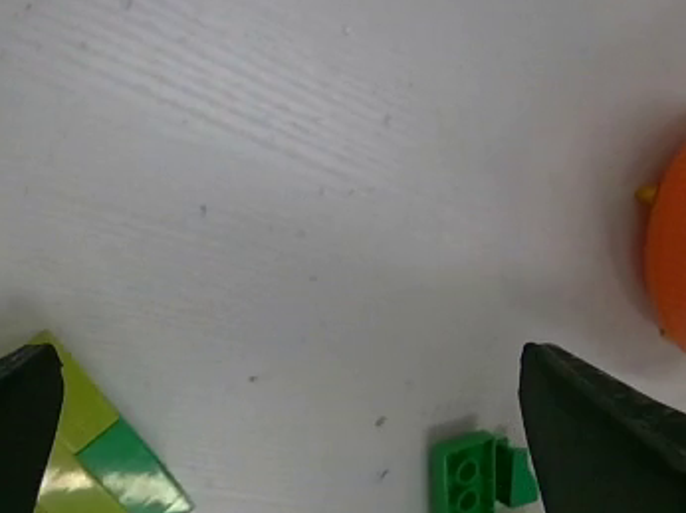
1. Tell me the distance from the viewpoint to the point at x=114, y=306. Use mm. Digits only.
285
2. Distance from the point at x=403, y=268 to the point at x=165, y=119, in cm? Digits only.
12.6
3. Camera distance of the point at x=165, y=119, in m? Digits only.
0.284
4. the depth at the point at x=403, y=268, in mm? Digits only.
350
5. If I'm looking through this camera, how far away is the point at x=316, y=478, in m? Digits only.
0.344
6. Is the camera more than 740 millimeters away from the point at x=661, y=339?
Nope.
